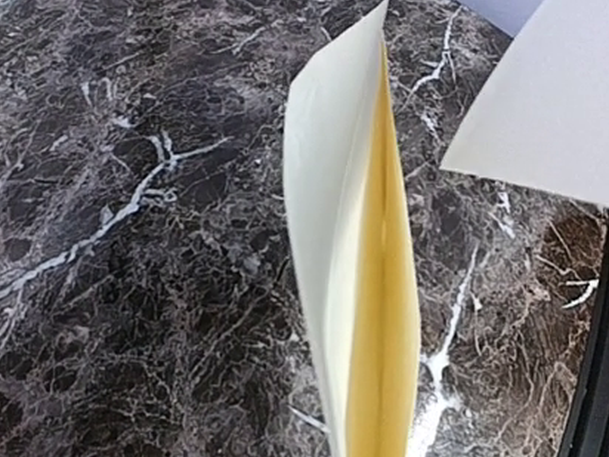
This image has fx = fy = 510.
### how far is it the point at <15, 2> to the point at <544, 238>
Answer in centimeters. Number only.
49.7

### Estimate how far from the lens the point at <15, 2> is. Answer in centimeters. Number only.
36.8

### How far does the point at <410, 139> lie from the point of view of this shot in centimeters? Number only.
39.5

